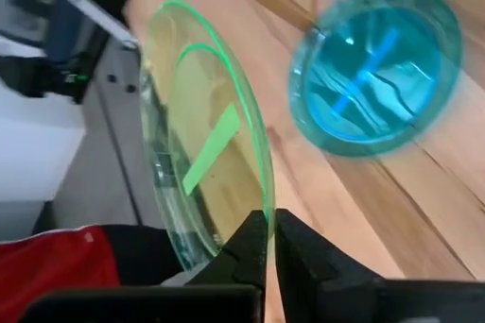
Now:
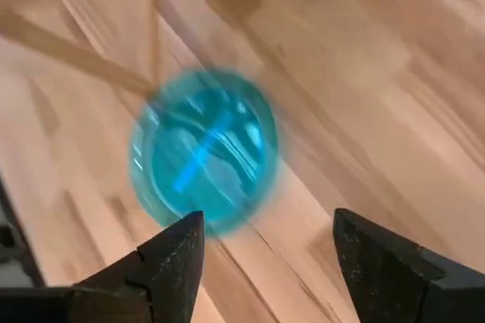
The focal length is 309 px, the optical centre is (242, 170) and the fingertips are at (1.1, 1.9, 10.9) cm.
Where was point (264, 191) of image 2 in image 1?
[436, 108]
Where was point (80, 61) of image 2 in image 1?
out of view
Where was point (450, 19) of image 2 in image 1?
out of view
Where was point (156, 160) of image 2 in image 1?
[313, 86]
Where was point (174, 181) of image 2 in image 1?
[331, 106]
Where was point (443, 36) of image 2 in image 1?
out of view
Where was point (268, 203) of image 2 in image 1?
[441, 120]
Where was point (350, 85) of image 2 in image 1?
out of view
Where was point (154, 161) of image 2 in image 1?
[311, 88]
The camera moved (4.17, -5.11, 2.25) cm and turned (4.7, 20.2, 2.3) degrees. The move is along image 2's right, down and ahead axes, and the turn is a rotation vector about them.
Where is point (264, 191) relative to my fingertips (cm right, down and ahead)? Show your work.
Same point in image 1: (436, 108)
Lens distortion: small
Corrected for the turn = (436, 108) rotated by (-4.7, -20.2, -2.3) degrees = (304, 136)
Shift in y = 136 - 191 = -55 px
Pixels from centre = 136 - 170 = -34 px
Depth = (focal length × move down - pixels from centre × move ahead) / shift = (309 × (-5.11) - (-34) × 2.25) / (-55) = (-1578.99 - (-76.5)) / (-55) = -1502.49 / (-55) = 27.3 cm
Right of the camera = (x - centre x) × depth / focal length = (264 - 242) × 27.3 / 309 = 1.9 cm
Down from the camera = (y - centre y) × depth / focal length = (191 - 170) × 27.3 / 309 = 1.9 cm
From the fingertips = (right, down, depth) - fingertips = (1.9, 1.9, 27.3) - (1.1, 1.9, 10.9) = (0.8, 0.0, 16.4) cm
Would the fingertips close on that exact spot? no
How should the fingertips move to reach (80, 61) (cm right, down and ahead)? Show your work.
Same point in image 1: out of view, so can't triangulate
Depth ≈ 26.7 cm
Right of the camera = (x - centre x) × depth / focal length = (80 - 242) × 26.7 / 309 = -14.0 cm
Down from the camera = (y - centre y) × depth / focal length = (61 - 170) × 26.7 / 309 = -9.4 cm
From the fingertips = (right, down, depth) - fingertips = (-14.0, -9.4, 26.7) - (1.1, 1.9, 10.9) = (-15.1, -11.3, 15.8) cm
Would the fingertips close on that exact spot? no
